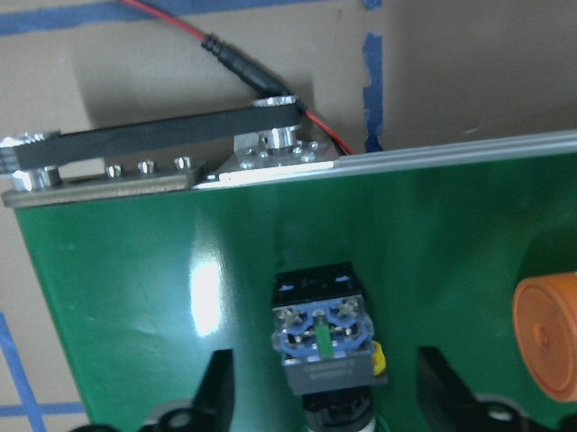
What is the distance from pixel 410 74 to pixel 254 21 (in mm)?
84

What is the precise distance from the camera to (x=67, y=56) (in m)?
0.22

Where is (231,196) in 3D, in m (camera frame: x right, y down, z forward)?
(-0.025, -0.008, 0.172)

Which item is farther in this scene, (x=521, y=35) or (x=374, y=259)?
(x=521, y=35)

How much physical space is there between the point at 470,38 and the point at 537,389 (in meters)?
0.17

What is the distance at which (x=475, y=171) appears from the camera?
0.540ft

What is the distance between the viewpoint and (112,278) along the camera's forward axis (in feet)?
0.60

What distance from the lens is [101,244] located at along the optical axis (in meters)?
0.18

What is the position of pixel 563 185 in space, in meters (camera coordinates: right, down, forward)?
(0.107, -0.012, 0.164)

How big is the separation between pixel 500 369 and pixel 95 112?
240 mm

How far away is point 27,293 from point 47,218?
0.12m

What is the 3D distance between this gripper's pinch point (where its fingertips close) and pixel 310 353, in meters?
0.01

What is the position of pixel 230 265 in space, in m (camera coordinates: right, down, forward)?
(-0.027, 0.022, 0.180)

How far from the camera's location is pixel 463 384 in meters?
0.12

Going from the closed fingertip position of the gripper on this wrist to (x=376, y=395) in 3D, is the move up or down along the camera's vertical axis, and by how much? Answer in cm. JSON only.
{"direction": "down", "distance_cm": 2.6}

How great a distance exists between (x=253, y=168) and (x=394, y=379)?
0.12m

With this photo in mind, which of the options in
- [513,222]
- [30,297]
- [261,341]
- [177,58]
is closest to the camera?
[513,222]

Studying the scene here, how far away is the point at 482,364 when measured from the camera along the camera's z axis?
19.0cm

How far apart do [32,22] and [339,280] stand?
20.0 cm

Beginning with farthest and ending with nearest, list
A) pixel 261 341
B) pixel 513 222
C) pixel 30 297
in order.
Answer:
pixel 30 297 > pixel 261 341 > pixel 513 222

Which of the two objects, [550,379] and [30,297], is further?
[30,297]

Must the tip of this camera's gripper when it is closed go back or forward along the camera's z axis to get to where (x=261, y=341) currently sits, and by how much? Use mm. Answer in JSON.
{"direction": "forward", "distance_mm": 30}

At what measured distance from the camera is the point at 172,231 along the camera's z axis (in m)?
0.18

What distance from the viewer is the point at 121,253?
0.585ft

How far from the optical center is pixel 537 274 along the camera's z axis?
176 mm

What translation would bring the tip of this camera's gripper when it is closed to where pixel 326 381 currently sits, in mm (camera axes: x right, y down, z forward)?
(3, 12, 17)

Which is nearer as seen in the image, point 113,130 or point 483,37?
point 113,130
